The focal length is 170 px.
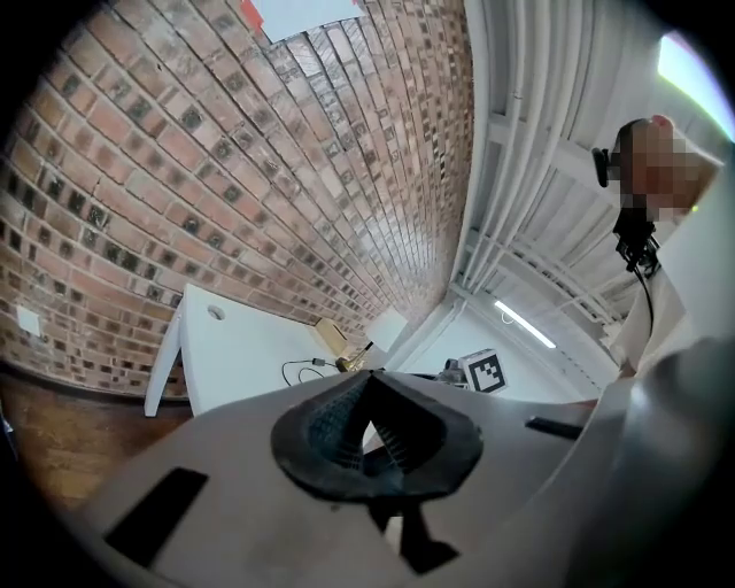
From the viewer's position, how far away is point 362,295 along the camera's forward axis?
114.4 centimetres

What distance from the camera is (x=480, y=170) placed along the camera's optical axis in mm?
1256

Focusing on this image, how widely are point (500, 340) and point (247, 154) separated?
4.453 m

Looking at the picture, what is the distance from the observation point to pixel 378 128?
0.485 meters

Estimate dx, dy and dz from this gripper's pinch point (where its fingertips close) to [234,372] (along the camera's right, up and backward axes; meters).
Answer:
(-0.311, -0.138, -0.204)

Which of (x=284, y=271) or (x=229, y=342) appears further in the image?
(x=284, y=271)

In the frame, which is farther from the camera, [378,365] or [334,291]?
[378,365]

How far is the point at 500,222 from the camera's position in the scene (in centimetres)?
142.7

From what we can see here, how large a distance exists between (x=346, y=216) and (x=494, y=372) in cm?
66.8

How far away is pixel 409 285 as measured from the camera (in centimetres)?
165.3

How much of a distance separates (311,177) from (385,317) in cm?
62.5

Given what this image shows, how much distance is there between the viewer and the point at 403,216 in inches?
36.16

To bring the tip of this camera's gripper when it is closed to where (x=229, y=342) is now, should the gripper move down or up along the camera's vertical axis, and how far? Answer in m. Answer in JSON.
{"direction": "down", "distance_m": 0.088}

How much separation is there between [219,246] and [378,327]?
66.4 centimetres

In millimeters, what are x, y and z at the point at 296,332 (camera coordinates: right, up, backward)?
(-324, -200, -737)

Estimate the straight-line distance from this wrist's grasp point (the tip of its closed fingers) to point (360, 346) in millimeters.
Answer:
1741

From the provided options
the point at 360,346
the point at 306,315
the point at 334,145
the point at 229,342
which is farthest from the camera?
the point at 360,346

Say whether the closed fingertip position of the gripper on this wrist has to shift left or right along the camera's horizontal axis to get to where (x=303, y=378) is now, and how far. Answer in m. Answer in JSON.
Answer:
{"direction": "left", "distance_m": 0.218}

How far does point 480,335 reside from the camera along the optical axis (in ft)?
10.932

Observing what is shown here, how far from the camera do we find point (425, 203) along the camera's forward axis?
99.0 centimetres

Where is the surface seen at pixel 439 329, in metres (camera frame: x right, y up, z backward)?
(1.560, -0.905, -3.637)

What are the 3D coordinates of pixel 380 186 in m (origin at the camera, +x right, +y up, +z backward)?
(0.051, 0.432, -0.675)

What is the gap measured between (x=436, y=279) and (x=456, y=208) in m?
1.146

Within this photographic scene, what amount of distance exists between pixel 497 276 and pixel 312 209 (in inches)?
136.60

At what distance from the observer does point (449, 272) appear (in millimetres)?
2726

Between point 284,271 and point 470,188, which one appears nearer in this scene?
point 284,271

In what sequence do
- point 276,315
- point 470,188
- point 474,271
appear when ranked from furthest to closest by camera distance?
point 474,271
point 470,188
point 276,315
